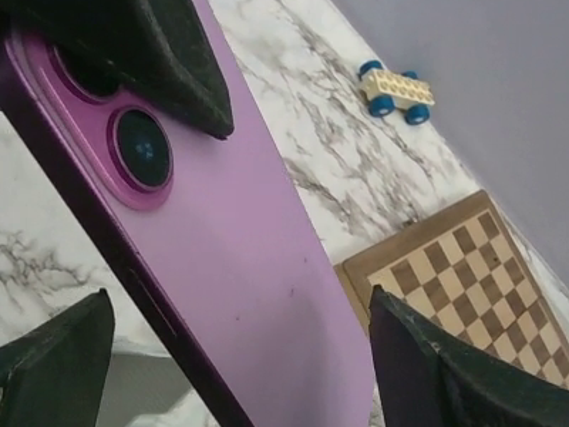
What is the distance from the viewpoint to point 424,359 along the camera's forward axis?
3.80 inches

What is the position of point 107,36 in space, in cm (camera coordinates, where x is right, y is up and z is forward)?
(-2.6, 2.6, 8.2)

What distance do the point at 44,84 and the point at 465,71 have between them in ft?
2.18

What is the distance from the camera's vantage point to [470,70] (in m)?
0.68

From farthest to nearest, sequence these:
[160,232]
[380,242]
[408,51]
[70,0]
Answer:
[408,51]
[380,242]
[160,232]
[70,0]

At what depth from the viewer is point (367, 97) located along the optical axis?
64.7 cm

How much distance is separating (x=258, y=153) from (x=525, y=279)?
0.60m

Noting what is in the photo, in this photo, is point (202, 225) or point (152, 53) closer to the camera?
point (152, 53)

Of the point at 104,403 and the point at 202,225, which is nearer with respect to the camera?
the point at 202,225

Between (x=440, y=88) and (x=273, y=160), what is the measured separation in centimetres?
60.1

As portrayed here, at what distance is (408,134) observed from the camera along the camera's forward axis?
2.242 feet

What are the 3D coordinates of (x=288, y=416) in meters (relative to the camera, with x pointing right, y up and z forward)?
(0.001, -0.047, 0.129)

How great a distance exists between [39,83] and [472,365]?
0.08 meters

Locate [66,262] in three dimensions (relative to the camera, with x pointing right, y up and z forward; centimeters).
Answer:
(-14.7, -3.3, 36.8)

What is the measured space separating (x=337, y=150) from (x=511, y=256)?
0.830 ft

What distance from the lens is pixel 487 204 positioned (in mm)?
678

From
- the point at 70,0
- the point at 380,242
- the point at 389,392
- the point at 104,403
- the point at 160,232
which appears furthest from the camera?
the point at 380,242

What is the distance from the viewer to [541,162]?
69.9 centimetres

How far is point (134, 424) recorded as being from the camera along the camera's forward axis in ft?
1.02

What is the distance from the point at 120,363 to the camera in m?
0.25

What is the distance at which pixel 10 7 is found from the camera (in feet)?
0.24

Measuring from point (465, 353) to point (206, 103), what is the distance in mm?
67

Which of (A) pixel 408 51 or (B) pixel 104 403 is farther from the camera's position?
(A) pixel 408 51
